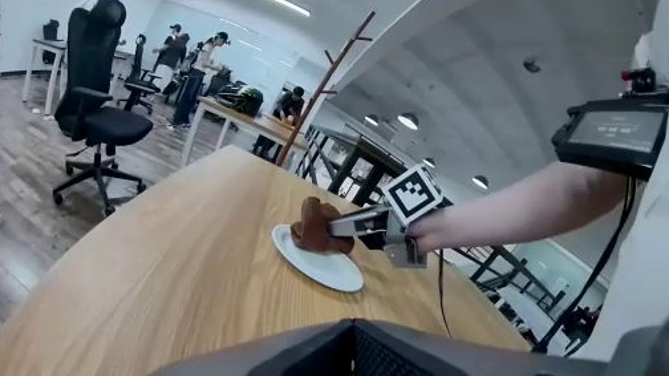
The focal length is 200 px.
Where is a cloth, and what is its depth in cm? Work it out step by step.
Location: (312, 227)
Edge pixels: (314, 252), (335, 209)
Size in the image = √((335 - 314)² + (252 - 209)²) = 48 px
Actual size ≈ 8.6 cm
Depth = focal length × actual size / size in the image = 200 × 8.6 / 48 = 35.8 cm
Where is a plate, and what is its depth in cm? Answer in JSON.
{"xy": [317, 265], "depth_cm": 33.1}
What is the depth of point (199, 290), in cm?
17.5
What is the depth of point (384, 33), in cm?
159.0
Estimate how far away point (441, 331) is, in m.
0.355
